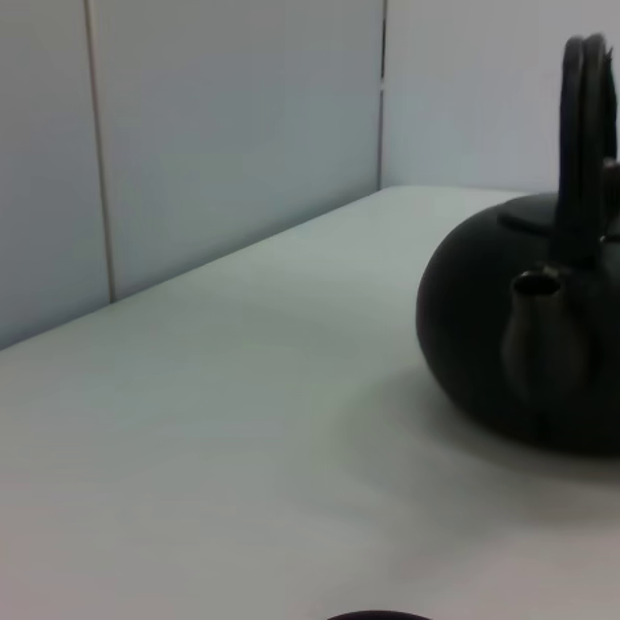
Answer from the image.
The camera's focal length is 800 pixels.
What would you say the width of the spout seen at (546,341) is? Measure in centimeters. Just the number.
3.0

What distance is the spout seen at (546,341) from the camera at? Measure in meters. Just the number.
0.260

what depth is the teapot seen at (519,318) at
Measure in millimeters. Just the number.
256

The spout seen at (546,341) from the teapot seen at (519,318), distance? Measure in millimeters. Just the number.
13

